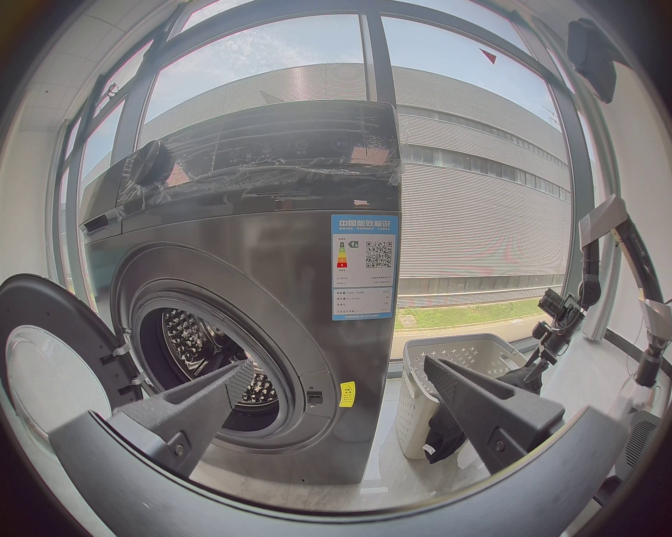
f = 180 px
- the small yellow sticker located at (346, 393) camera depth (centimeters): 22
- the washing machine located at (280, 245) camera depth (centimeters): 17
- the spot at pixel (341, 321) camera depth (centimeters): 19
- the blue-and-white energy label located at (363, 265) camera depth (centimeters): 18
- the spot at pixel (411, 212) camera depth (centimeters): 85
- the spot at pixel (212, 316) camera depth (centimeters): 19
